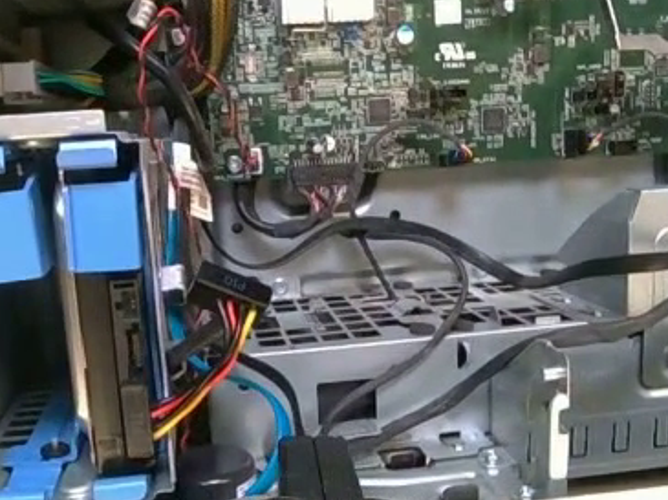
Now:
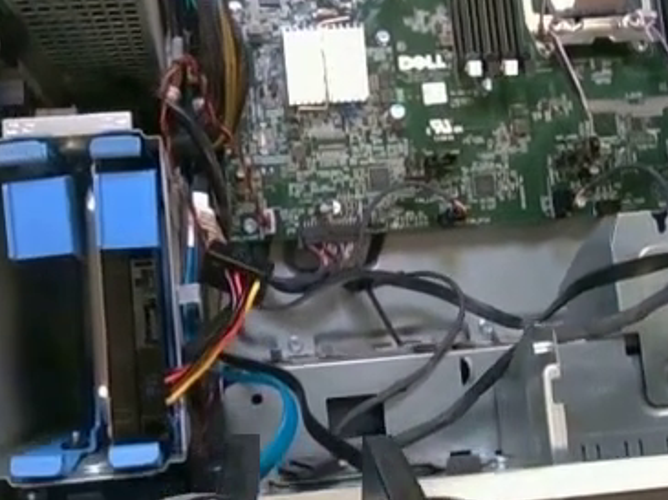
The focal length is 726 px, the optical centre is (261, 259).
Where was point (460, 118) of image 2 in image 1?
[474, 42]
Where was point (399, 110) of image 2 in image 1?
[407, 34]
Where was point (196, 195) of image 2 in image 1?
[177, 147]
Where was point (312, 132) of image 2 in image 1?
[306, 56]
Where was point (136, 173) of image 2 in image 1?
[112, 184]
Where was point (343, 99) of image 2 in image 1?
[343, 19]
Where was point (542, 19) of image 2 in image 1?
out of view
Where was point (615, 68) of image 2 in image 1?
out of view
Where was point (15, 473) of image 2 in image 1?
out of view
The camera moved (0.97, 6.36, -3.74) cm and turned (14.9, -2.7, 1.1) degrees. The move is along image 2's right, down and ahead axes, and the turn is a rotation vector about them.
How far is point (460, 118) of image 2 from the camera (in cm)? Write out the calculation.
Match in image 1: (474, 42)
Lens distortion: small
Without the rotation = (474, 42) rotated by (-14.9, 2.7, -1.1) degrees = (500, 231)
Disparity in y = 231 - 118 = 113 px
Pixels from centre = 231 - 259 = -28 px
Depth = (focal length * move down - pixels from centre * move ahead) / disparity = (726 * 6.36 - (-28) * (-3.74)) / 113 = (4617.36 - 104.72) / 113 = 4512.64 / 113 = 39.9 cm
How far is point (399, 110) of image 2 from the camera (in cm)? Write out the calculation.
Match in image 1: (407, 34)
Lens distortion: small
Without the rotation = (407, 34) rotated by (-14.9, 2.7, -1.1) degrees = (433, 225)
Disparity in y = 225 - 110 = 115 px
Pixels from centre = 225 - 259 = -34 px
Depth = (focal length * move down - pixels from centre * move ahead) / disparity = (726 * 6.36 - (-34) * (-3.74)) / 115 = (4617.36 - 127.16) / 115 = 4490.2 / 115 = 39.0 cm
